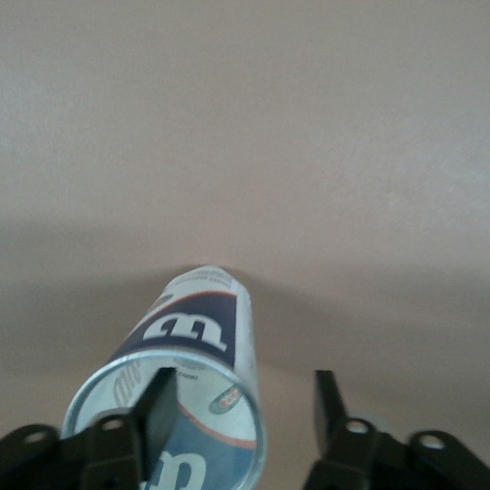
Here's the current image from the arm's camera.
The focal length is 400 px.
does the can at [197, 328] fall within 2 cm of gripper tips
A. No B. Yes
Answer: A
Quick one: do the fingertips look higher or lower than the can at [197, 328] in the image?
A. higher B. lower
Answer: B
